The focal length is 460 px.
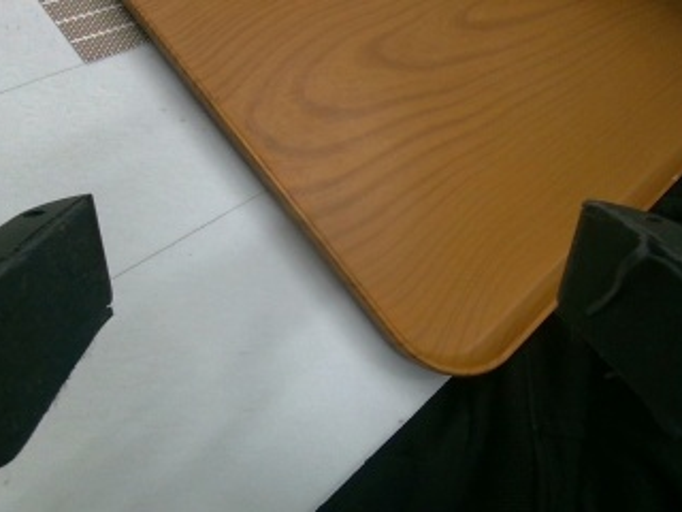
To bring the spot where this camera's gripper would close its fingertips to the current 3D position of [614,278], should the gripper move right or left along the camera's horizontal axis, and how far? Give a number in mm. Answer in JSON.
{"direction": "right", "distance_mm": 49}

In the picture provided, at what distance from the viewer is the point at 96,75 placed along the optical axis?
192 millimetres

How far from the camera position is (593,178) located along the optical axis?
0.849 ft

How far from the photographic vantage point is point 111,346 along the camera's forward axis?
0.15 meters

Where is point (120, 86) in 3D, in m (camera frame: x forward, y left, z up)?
(0.193, 0.096, 0.074)

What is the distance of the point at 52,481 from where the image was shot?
13.2 centimetres

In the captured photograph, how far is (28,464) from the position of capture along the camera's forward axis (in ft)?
0.43

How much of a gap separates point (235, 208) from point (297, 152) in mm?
39

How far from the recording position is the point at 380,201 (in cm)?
20.8

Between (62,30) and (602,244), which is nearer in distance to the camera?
(602,244)

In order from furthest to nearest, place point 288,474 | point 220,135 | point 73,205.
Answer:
point 220,135 > point 288,474 > point 73,205

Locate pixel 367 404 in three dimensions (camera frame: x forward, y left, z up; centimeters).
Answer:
(17.4, -1.0, -5.5)

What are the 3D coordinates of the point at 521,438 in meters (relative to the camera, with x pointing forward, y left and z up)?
(0.198, -0.074, -0.076)

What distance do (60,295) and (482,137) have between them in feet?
0.72

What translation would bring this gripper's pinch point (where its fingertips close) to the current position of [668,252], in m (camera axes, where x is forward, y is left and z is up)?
(-0.036, -0.052, -0.004)

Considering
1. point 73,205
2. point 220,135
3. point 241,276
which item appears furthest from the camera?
point 220,135

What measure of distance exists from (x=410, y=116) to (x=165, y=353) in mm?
160

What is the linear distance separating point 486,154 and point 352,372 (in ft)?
0.44

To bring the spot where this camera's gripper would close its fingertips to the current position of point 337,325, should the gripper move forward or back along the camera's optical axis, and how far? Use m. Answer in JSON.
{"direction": "forward", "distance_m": 0.075}

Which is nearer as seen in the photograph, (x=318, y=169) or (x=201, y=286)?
(x=201, y=286)

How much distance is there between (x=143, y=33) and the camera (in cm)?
20.9

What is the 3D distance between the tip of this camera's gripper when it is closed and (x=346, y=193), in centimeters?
9.9

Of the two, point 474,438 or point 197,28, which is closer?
point 474,438

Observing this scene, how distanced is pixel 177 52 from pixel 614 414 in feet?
0.84

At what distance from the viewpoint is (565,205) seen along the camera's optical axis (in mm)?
244

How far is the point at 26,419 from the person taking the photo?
0.06 meters
